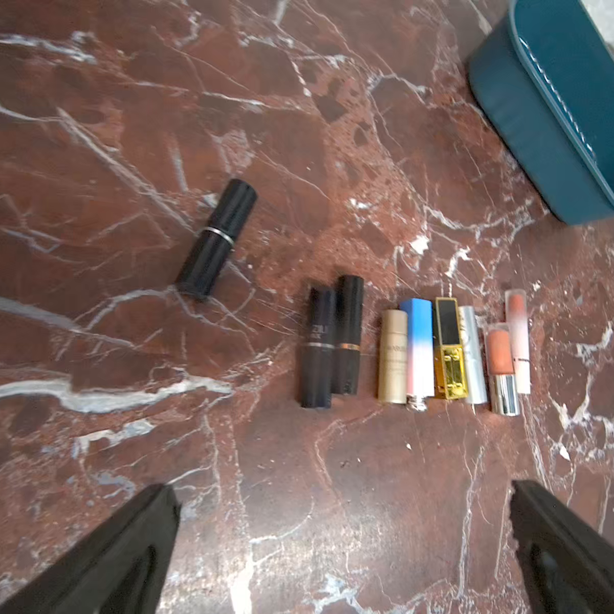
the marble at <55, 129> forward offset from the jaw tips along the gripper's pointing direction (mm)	154
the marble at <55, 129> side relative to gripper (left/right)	left
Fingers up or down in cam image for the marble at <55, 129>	up
